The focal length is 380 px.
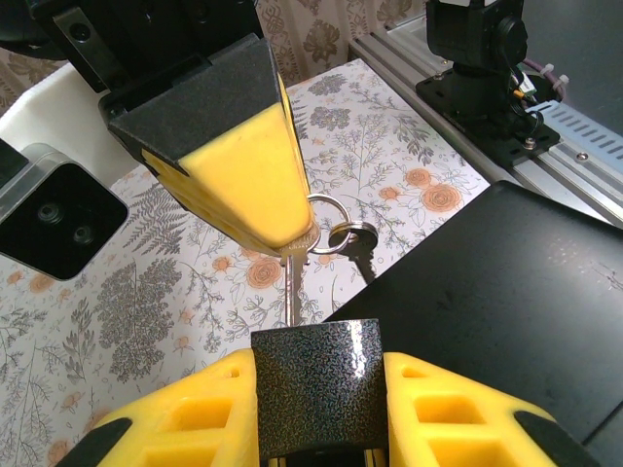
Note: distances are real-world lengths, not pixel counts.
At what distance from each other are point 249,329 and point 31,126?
259 mm

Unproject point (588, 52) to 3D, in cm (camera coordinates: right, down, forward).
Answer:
(36.0, -24.0, 49.4)

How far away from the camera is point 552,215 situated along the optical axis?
0.424 feet

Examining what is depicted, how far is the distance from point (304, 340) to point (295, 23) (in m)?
0.652

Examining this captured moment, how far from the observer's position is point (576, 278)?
115mm

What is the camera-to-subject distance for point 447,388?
0.074 m

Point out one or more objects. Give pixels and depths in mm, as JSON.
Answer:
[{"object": "key", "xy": [290, 287], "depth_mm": 113}, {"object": "dark speckled padlock", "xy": [316, 370], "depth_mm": 85}]

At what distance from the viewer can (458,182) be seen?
41.0cm

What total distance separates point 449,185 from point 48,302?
0.490 m

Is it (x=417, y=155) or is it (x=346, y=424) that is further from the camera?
(x=417, y=155)

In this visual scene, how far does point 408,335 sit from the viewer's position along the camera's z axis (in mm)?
115

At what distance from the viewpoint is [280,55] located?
0.650m

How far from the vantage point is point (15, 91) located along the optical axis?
0.562 meters

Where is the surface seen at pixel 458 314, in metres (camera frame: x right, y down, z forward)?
(0.045, 0.025, 0.118)

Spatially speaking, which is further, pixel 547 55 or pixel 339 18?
pixel 339 18

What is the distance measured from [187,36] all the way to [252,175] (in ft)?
0.211

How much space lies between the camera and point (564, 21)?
0.550 meters

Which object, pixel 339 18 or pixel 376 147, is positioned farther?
pixel 339 18
